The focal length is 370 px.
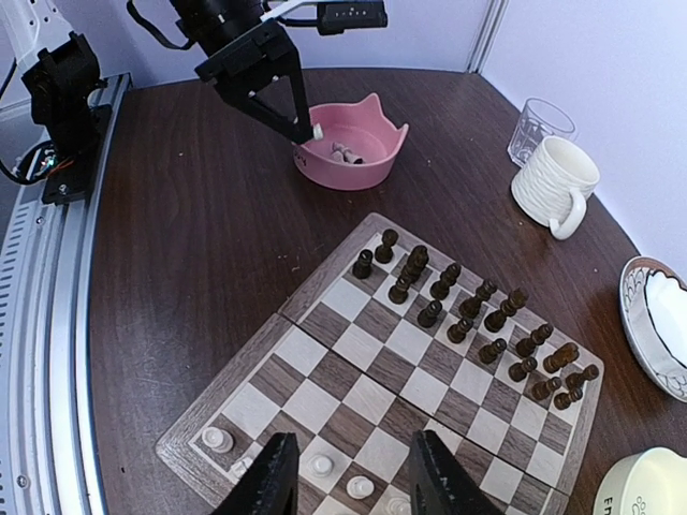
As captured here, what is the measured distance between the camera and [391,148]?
43.0cm

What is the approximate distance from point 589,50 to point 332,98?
45.4 centimetres

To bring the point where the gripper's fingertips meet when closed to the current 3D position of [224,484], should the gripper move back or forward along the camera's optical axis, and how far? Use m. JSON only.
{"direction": "forward", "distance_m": 0.105}

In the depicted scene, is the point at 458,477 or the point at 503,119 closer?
the point at 458,477

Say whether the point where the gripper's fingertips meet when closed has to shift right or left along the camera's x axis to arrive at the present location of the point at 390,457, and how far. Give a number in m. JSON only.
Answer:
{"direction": "right", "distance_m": 0.027}

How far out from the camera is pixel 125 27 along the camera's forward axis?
1.477 feet

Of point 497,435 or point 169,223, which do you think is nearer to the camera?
point 497,435

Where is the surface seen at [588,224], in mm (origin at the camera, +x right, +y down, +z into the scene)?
(352, -44, 455)

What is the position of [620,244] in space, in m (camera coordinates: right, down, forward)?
(0.413, -0.016, 0.447)

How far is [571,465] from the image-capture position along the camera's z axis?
0.754 ft

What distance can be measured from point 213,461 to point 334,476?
0.269 feet

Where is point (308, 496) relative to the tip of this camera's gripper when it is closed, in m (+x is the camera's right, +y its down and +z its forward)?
(-0.028, 0.104, 0.110)

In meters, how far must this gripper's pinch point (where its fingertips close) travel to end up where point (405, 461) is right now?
0.165

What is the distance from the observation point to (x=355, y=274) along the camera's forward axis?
30.8 cm

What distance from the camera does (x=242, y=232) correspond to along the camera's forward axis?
0.349 m

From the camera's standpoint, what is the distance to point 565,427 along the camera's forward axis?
25.0 centimetres

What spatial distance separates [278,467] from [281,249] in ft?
0.920

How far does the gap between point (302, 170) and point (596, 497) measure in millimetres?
464

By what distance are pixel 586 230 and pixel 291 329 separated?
43.3 cm

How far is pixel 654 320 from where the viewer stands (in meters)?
0.348

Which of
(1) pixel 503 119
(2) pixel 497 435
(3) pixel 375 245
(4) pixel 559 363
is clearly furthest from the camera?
(1) pixel 503 119

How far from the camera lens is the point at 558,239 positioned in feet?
1.381

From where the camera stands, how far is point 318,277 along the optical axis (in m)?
0.304

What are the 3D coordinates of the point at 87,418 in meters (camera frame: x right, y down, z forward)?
(-0.208, 0.131, 0.218)

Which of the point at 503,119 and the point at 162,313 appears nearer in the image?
the point at 162,313

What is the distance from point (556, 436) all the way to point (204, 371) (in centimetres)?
29.5

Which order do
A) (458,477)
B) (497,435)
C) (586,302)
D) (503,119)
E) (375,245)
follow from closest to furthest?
(458,477), (497,435), (375,245), (586,302), (503,119)
